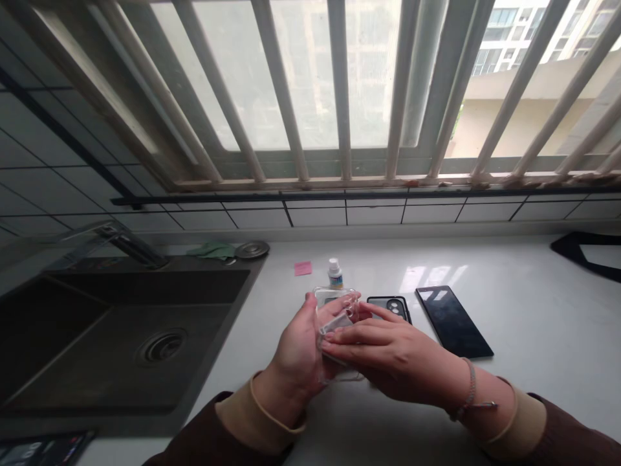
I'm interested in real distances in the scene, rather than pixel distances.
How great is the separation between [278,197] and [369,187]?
8.61 inches

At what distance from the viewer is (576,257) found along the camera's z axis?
1.274ft

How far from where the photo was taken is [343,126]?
15.19 inches

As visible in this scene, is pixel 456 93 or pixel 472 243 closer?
pixel 456 93

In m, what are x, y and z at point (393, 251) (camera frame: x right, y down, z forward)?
(0.244, 0.073, 0.569)

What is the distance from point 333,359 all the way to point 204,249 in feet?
1.647

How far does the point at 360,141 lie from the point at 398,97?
0.870m

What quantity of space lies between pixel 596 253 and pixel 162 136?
3.391 ft

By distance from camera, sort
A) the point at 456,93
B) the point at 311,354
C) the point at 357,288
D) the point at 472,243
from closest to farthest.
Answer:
the point at 311,354, the point at 456,93, the point at 472,243, the point at 357,288

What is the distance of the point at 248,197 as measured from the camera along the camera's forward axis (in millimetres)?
536

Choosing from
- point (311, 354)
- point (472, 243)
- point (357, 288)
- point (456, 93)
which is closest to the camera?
point (311, 354)

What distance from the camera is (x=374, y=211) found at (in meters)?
0.520

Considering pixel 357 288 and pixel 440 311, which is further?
pixel 357 288

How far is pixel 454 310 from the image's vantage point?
13.50 inches

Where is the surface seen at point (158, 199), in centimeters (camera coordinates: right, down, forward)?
(-34.8, -10.5, 57.5)

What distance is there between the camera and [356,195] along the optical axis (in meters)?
0.487

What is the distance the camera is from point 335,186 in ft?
1.598

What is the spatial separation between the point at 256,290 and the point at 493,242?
0.904m

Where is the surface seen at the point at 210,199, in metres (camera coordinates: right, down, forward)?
(-0.233, -0.109, 0.560)

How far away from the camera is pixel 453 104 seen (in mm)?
328

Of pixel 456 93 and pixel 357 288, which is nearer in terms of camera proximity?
pixel 456 93

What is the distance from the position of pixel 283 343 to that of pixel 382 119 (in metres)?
1.249

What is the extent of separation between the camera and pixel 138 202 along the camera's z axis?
22.93 inches
